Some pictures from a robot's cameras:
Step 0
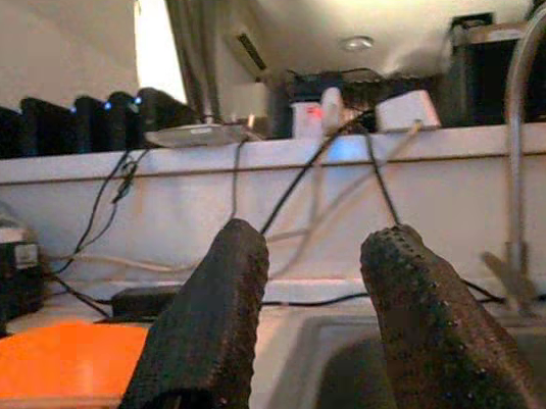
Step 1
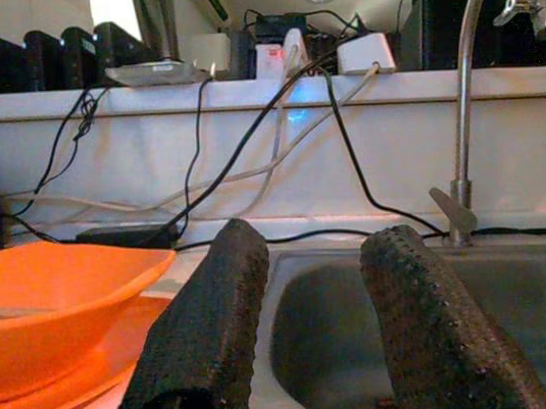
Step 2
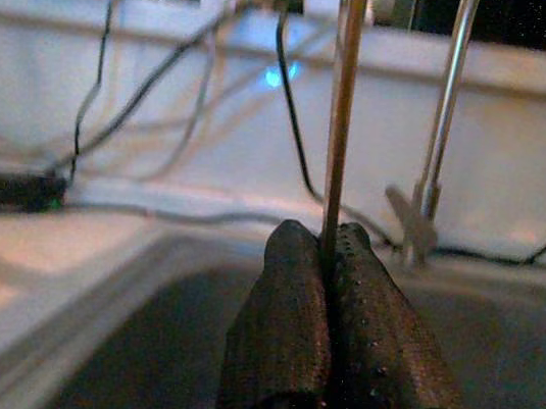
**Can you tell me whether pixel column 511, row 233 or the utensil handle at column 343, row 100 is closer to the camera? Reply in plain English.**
The nearer one is the utensil handle at column 343, row 100.

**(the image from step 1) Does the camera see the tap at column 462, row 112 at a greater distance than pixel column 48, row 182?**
nope

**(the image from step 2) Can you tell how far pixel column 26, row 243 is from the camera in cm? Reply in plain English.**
It's 35.1 centimetres away.

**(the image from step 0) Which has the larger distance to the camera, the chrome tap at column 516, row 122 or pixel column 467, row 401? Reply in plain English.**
Probably the chrome tap at column 516, row 122.

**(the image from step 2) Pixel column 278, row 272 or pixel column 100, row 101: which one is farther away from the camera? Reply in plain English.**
Pixel column 100, row 101 is further away.

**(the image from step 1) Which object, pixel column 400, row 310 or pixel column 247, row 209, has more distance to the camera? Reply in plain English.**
Pixel column 247, row 209 sits farther back.

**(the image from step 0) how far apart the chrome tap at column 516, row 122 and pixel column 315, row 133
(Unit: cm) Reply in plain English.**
About 26.0 centimetres.

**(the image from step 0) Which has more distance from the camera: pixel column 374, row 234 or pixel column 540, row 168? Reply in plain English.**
Pixel column 540, row 168, by depth.

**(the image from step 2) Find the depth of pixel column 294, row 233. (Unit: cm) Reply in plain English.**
Somewhere near 8.7 centimetres.

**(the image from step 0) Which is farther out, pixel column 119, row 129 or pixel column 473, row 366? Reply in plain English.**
That would be pixel column 119, row 129.

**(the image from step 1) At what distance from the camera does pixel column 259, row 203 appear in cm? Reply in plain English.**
About 60.7 centimetres from the camera.

